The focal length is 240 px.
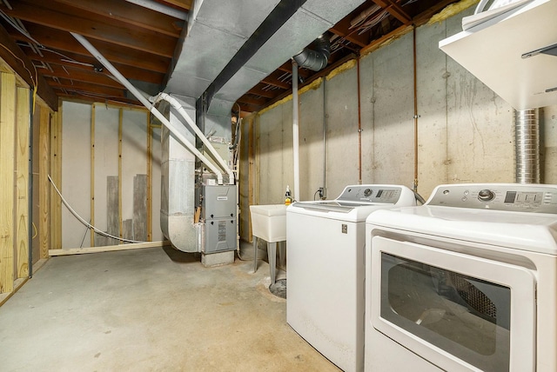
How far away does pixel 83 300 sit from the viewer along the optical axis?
2.28 metres

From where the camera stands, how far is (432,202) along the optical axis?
4.61 feet

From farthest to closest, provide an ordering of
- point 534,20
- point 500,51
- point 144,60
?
1. point 144,60
2. point 500,51
3. point 534,20

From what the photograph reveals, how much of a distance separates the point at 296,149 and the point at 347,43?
1.19 meters

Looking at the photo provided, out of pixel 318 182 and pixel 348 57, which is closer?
pixel 348 57

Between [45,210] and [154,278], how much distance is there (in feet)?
7.05

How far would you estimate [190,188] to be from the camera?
3.23m

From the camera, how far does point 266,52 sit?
2084mm

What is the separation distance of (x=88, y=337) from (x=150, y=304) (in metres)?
0.51

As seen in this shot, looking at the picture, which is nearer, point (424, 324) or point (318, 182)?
point (424, 324)

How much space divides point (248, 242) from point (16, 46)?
12.6 ft

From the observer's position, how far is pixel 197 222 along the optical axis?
3.27 meters

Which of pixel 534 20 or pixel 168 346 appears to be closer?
pixel 534 20

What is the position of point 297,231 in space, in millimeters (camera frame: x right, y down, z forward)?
(134, 327, 1750)

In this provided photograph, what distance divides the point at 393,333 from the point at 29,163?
3668 mm

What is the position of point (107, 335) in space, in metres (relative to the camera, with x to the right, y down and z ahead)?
(-1.22, 1.07, 1.74)

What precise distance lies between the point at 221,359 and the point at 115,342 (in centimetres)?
77

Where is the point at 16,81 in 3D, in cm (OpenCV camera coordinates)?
(-269, -108, 251)

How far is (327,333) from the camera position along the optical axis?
1.50 m

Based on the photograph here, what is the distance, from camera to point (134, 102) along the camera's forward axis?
13.8 feet

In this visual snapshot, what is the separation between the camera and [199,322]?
1912 mm

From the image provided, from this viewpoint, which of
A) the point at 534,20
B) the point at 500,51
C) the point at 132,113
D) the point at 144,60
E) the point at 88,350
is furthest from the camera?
the point at 132,113

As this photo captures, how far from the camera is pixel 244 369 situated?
1.43 m
